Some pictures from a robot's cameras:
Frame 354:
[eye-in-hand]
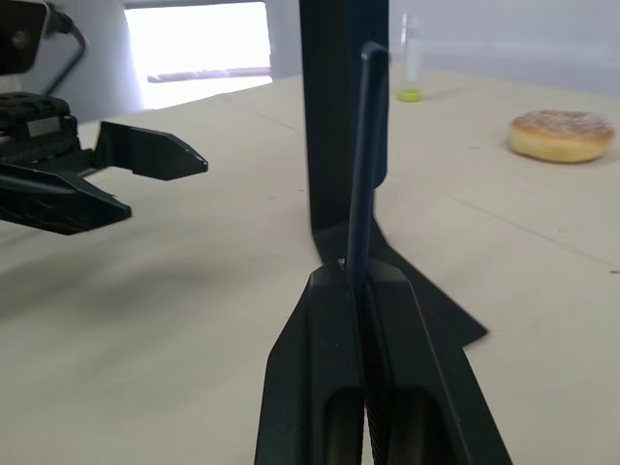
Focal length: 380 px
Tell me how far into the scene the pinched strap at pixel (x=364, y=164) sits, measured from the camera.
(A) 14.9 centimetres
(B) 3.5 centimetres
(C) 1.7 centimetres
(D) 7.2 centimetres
D
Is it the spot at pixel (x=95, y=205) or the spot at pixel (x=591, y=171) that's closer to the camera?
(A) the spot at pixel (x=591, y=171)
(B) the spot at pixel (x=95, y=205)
B
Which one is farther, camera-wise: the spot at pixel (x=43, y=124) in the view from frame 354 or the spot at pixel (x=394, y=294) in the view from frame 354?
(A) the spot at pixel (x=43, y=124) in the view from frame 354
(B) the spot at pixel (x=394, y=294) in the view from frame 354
A
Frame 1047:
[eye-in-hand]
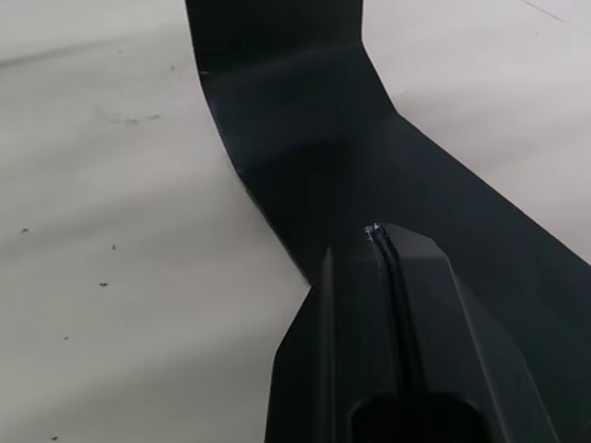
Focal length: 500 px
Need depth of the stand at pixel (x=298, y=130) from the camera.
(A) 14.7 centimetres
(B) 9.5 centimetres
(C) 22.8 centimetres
A
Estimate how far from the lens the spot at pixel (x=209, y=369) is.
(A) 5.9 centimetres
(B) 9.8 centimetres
B
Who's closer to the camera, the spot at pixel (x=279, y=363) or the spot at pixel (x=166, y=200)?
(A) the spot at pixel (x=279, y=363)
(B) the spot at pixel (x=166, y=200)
A
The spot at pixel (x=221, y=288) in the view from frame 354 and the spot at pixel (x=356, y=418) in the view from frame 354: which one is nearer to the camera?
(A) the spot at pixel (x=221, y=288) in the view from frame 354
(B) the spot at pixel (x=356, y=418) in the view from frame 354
B
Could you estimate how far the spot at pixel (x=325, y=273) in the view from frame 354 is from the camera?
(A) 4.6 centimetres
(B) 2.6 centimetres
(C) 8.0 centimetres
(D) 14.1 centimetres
C
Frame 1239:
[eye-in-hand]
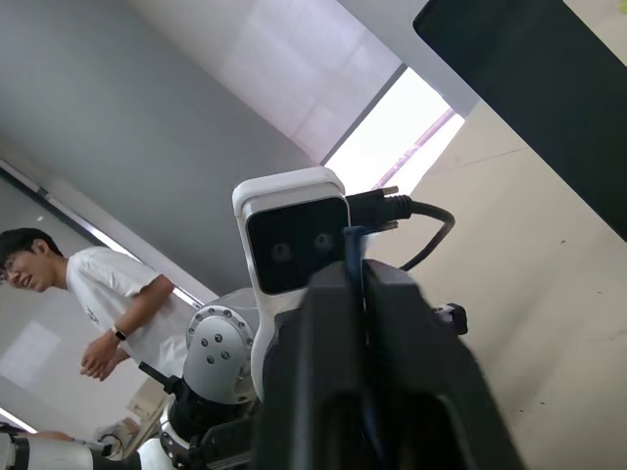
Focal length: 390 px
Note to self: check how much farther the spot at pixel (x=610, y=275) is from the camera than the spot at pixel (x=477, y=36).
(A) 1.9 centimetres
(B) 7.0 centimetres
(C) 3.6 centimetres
B
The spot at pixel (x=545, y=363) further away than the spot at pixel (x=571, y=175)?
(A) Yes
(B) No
A
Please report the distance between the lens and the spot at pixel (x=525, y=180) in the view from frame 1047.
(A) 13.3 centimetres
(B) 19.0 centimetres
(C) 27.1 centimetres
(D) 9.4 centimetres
A
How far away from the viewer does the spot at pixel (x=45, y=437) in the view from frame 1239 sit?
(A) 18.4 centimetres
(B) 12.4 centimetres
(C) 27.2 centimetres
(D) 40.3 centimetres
C
